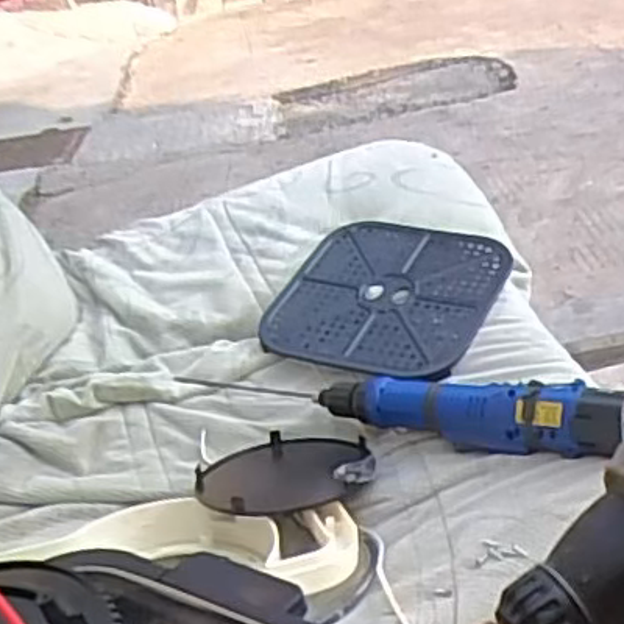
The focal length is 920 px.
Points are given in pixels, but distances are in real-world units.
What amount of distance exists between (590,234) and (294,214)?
88.9 cm

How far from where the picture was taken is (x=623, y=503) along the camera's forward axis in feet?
0.636

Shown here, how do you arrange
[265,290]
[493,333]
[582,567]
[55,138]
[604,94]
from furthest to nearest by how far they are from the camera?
[55,138]
[604,94]
[265,290]
[493,333]
[582,567]

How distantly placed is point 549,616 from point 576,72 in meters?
2.699

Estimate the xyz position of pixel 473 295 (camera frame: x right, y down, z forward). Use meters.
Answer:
(0.156, -0.016, 0.880)

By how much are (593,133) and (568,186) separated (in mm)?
307

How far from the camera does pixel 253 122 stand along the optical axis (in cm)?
266.4

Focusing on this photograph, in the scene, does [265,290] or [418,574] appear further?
[265,290]

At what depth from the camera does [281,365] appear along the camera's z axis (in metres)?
0.871

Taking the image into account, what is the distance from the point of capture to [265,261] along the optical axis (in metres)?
1.002

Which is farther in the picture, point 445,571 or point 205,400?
point 205,400

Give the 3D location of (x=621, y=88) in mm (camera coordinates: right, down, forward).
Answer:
(844, -612, 2446)

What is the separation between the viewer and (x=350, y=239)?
98.8cm

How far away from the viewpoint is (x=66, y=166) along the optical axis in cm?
251.2

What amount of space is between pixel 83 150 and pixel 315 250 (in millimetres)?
1755

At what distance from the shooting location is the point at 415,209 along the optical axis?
0.998 m

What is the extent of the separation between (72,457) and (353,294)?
0.303 m

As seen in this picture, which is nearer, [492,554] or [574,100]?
[492,554]

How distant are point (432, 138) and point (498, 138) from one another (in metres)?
0.176

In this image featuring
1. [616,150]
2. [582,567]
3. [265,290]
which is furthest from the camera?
[616,150]

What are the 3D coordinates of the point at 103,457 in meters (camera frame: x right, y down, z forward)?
(-0.182, 0.128, 0.829)

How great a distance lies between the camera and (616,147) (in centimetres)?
210.8

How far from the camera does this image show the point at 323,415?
0.809m
